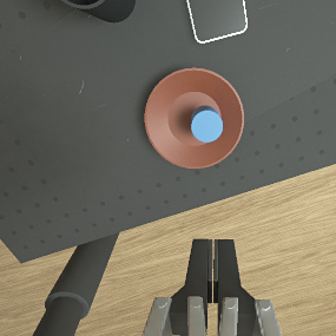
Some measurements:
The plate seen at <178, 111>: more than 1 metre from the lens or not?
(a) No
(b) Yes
(a) No
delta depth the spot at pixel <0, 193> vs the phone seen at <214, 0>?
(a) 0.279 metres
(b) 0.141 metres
(b) 0.141 metres
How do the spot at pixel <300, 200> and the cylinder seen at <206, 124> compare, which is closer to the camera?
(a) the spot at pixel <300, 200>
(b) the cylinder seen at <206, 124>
(b) the cylinder seen at <206, 124>
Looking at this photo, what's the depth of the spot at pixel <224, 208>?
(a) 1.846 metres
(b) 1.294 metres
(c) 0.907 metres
(b) 1.294 metres
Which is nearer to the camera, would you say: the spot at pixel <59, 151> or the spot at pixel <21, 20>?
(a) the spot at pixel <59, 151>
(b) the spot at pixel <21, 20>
(b) the spot at pixel <21, 20>
